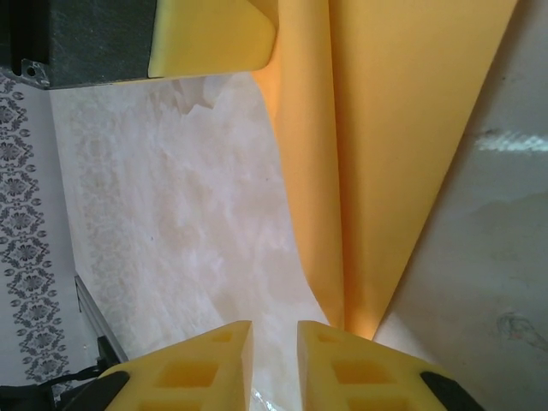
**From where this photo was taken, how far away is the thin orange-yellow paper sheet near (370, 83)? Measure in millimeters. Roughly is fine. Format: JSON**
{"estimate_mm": 85}

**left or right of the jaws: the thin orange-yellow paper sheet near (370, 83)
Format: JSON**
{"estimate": "right"}

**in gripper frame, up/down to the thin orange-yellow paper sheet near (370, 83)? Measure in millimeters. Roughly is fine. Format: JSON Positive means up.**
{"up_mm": 64}

